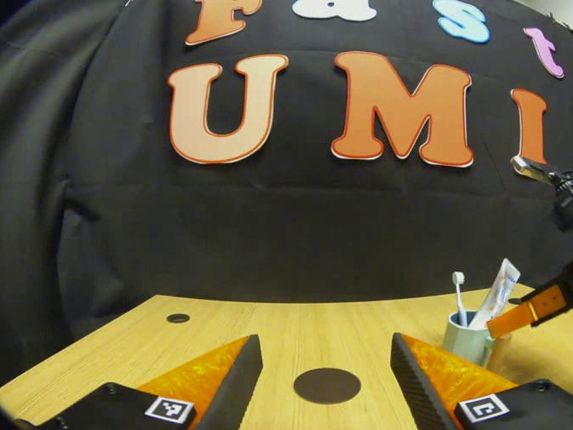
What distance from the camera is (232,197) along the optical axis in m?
0.654

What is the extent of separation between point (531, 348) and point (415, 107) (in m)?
0.676

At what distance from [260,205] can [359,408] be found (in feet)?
1.708

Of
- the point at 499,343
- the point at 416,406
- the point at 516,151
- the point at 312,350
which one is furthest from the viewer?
the point at 516,151

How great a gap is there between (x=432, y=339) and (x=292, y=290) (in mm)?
372

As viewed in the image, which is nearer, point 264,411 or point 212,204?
point 264,411

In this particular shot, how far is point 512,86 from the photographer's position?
53.3cm

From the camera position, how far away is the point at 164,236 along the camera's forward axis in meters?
0.683

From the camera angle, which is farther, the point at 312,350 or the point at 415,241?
the point at 415,241

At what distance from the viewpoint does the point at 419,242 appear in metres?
0.636

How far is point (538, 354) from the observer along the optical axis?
0.256 m

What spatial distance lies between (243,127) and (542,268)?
1.071 meters

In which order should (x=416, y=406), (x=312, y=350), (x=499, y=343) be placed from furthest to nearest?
(x=312, y=350) → (x=499, y=343) → (x=416, y=406)

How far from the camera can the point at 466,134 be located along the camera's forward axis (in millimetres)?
580

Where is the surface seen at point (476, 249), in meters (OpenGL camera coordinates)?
(0.527, -0.107, -0.624)

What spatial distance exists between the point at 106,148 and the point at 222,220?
1.329 ft

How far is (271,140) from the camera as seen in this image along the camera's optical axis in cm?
62.5

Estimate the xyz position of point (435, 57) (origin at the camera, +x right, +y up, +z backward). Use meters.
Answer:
(0.388, 0.508, -0.553)

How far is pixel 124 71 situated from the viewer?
585 mm

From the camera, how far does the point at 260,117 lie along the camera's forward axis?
0.611 metres

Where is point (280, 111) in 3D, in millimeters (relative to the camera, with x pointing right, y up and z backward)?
(-21, 282, -612)

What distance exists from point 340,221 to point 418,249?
0.225m

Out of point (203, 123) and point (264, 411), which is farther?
point (203, 123)
